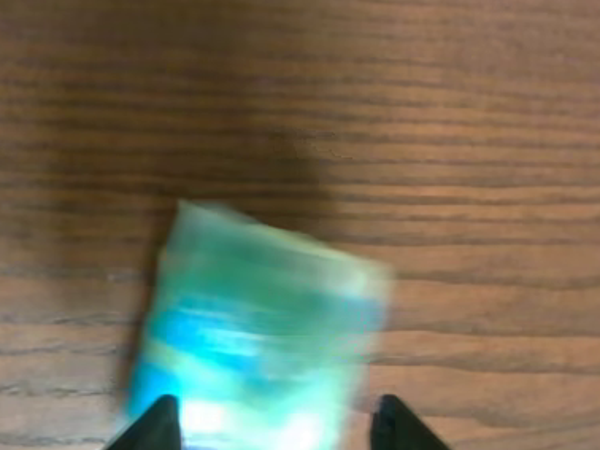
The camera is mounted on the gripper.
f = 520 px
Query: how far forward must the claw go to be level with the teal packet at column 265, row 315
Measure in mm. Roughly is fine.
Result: 59
